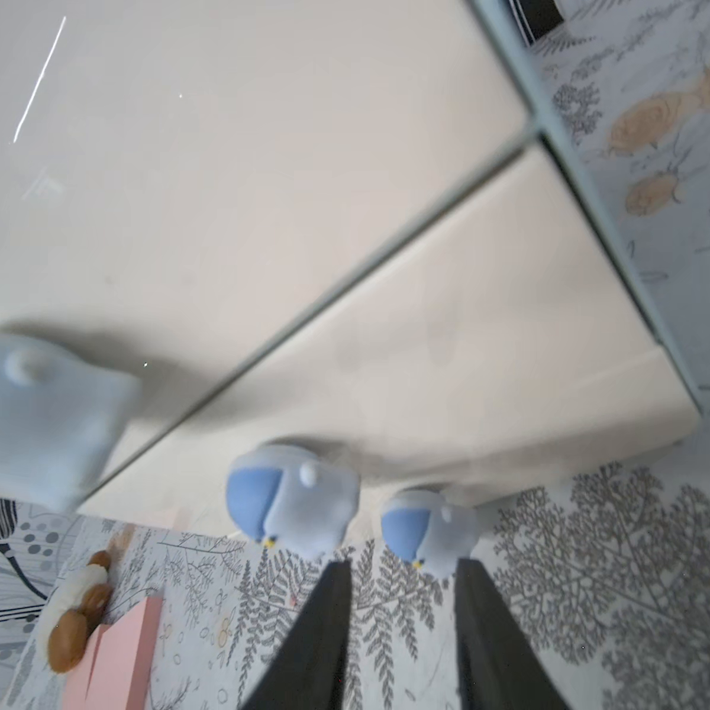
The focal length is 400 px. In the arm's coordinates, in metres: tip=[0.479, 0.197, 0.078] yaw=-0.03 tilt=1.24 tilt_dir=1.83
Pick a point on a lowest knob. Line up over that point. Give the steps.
Lowest knob: at (426, 532)
Spot straight below the gripper: (521, 613)
Gap right in the image ≈ -0.010 m
Gap up in the image ≈ 0.017 m
Image right, in the arm's axes = (cos(yaw), sin(yaw)) = (cos(-0.03), sin(-0.03)) = (1.000, -0.030)
Image up, in the arm's axes = (-sin(yaw), cos(yaw)) = (0.030, 1.000)
Move = gap right · image right + gap up · image up = -0.010 · (1.000, -0.030) + 0.017 · (0.030, 1.000) = (-0.009, 0.017) m
Target = tip + move = (0.479, 0.197) + (-0.009, 0.017) = (0.470, 0.214) m
Length of the move = √((-0.009)² + 0.017²) = 0.019 m
Lined up already (within 0.02 m)? 0.019 < 0.02, so yes
